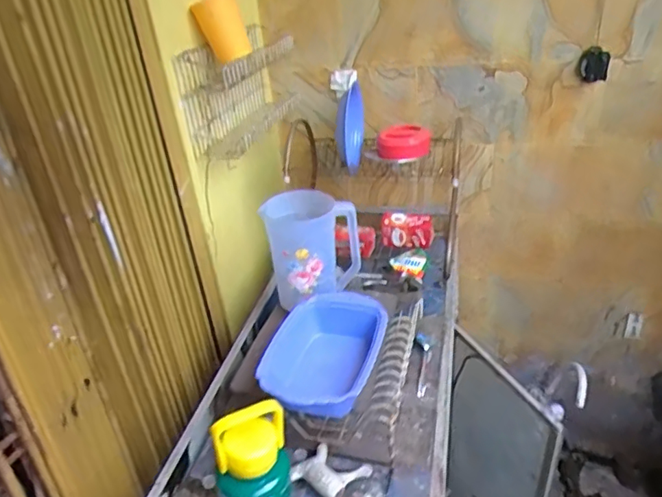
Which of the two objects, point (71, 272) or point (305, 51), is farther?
point (305, 51)

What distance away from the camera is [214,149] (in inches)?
46.34

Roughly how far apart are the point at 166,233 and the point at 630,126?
1064 mm

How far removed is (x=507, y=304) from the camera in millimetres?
1590

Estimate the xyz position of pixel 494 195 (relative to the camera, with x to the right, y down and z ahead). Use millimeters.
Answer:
(438, -143, 1441)

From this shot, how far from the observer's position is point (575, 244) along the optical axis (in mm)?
1454

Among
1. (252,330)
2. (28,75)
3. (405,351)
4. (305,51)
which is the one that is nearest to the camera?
(28,75)

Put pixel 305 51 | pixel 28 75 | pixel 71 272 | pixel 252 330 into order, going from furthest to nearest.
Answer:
pixel 305 51, pixel 252 330, pixel 71 272, pixel 28 75

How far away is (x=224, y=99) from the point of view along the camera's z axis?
1.195m

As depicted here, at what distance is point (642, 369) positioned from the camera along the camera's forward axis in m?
1.591

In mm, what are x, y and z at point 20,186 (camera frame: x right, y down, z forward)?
(-400, -80, 692)

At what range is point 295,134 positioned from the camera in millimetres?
1309

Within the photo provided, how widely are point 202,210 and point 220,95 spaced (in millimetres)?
258

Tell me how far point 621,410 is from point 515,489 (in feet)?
1.997

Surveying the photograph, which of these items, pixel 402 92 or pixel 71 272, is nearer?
pixel 71 272

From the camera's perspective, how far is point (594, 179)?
1.345 metres

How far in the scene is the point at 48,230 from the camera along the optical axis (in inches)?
29.83

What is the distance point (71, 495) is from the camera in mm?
934

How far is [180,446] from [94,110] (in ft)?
1.778

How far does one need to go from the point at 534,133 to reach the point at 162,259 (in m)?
0.933

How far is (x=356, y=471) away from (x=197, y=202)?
606 mm

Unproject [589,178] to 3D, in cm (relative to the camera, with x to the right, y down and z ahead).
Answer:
(64.9, -17.6, 134.8)

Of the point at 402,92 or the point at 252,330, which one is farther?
the point at 402,92
